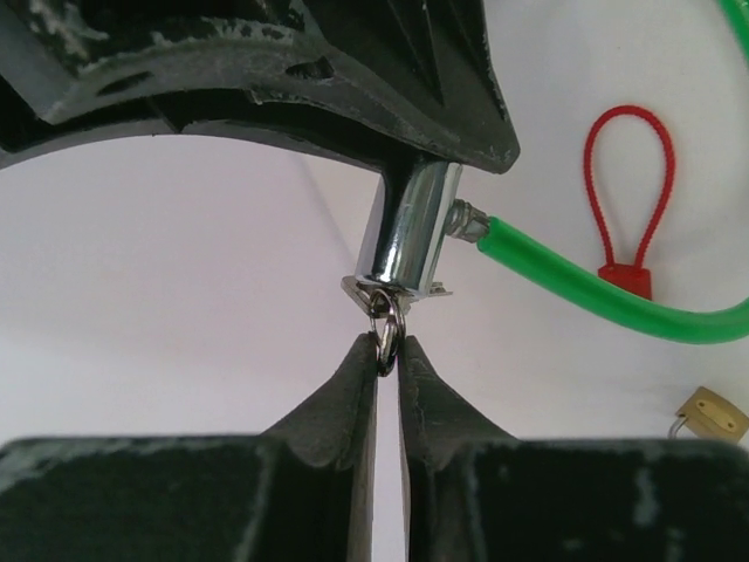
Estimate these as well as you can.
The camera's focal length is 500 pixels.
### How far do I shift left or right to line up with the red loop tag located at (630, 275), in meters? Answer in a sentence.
The left/right displacement of the red loop tag located at (630, 275) relative to the tool tip is 0.163 meters right.

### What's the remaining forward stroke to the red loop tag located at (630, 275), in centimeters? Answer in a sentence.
Along the gripper's pointing direction, the red loop tag located at (630, 275) lies ahead of the fingertips by 13.9 centimeters.

